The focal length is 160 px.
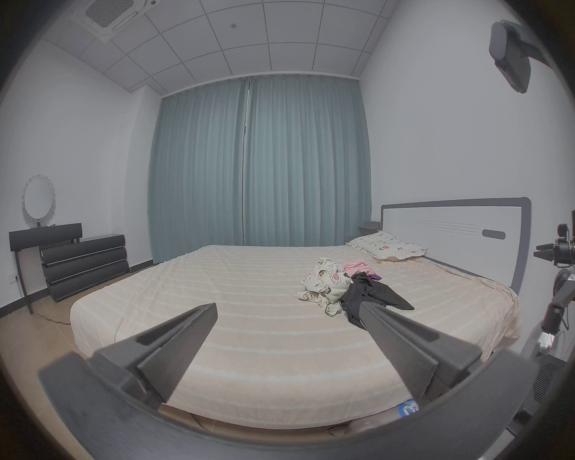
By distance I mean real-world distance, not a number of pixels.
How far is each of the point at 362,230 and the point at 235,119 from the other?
2320 mm

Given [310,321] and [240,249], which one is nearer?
[310,321]

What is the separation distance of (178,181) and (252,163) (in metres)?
1.131

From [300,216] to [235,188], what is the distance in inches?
36.13

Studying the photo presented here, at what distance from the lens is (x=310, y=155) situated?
1.881 meters

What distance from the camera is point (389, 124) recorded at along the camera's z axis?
131.6 cm

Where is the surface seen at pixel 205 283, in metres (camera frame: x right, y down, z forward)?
(-0.408, 0.271, 0.705)

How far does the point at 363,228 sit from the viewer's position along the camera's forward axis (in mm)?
1926

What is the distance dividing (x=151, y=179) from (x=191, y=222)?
1066 mm

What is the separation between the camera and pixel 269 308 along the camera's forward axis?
0.541 metres

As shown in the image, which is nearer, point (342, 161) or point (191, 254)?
point (191, 254)

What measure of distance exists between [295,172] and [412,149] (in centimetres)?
132.5

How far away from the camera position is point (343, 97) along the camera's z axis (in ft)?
5.826

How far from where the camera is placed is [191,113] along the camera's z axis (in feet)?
5.956

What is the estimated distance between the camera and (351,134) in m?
1.843

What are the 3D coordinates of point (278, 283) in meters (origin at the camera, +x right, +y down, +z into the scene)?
(-0.038, 0.268, 0.761)

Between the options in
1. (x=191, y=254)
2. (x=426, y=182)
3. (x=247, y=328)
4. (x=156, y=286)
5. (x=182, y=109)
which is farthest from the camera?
(x=182, y=109)

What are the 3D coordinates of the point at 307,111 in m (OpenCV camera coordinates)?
(0.284, -1.632, 1.814)

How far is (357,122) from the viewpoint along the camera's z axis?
181.2 centimetres

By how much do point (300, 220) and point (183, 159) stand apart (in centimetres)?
191.5

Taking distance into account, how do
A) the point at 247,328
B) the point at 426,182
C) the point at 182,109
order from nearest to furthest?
1. the point at 247,328
2. the point at 426,182
3. the point at 182,109

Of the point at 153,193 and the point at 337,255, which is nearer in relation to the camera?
the point at 337,255

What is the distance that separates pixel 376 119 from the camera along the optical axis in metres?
1.535
